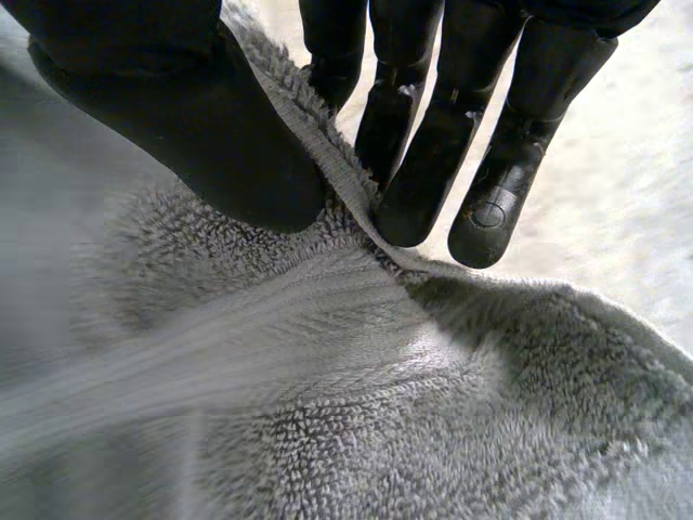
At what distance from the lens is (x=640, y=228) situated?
586mm

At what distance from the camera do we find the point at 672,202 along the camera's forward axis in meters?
0.595

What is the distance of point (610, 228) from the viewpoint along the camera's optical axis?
58.9 centimetres

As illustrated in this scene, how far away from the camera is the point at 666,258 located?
22.53 inches

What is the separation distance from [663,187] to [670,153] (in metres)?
0.056

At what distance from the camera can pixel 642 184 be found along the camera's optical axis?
60.5cm

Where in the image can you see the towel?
(357, 402)

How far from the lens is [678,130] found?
0.620 metres

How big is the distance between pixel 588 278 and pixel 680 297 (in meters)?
0.119

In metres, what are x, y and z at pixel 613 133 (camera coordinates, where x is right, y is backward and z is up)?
(0.401, -0.627, 0.182)

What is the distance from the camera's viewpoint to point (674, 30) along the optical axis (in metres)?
0.673

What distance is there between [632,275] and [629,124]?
234 mm

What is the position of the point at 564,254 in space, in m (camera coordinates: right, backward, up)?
(0.304, -0.582, 0.003)

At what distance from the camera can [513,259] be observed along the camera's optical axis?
1.911 feet

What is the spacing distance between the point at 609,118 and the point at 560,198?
156mm
